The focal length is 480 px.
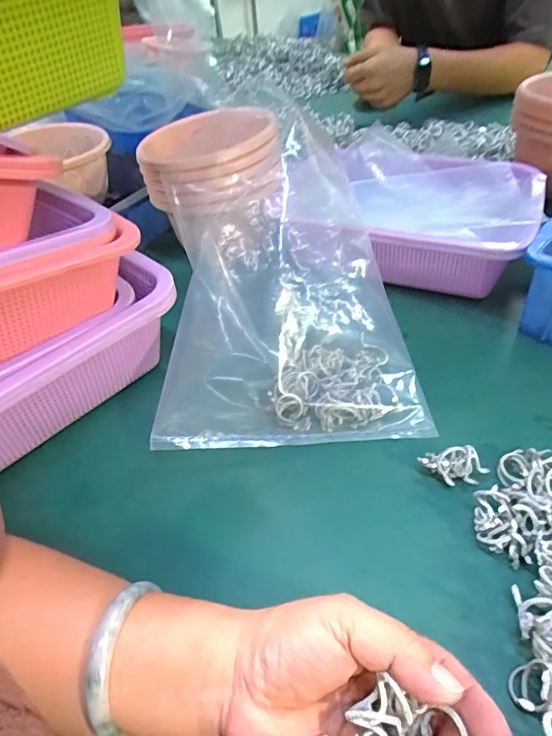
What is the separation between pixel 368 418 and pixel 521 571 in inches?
5.75

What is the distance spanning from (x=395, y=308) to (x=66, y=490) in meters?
0.343

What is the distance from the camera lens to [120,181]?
705 millimetres

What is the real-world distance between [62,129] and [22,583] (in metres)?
0.643

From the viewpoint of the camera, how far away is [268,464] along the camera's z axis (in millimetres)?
367

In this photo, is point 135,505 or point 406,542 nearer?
point 406,542

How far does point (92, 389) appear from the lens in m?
0.396

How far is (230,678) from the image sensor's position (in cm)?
21.2

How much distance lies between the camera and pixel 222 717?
20.7 centimetres

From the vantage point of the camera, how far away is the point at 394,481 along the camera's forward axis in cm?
34.9

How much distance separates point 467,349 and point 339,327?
0.120 metres

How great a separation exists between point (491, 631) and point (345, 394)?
0.613 feet

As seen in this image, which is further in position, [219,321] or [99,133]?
[99,133]

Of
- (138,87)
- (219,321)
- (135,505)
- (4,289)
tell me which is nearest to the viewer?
(4,289)

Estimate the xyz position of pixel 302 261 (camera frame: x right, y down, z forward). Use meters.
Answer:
(0.026, -0.103, 0.468)

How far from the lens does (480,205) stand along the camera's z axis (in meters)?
0.523

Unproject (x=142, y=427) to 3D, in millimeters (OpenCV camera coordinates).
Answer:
(-111, 50, 403)

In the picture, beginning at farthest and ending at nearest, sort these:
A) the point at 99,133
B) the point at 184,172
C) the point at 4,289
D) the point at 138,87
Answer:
the point at 138,87 > the point at 99,133 > the point at 184,172 > the point at 4,289

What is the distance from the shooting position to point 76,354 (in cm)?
34.5

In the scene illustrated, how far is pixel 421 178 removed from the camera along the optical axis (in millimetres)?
574

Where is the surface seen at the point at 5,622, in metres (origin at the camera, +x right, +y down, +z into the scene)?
(-0.128, 0.120, 0.228)

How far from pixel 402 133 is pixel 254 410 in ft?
2.055

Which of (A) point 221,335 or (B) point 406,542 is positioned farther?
(A) point 221,335
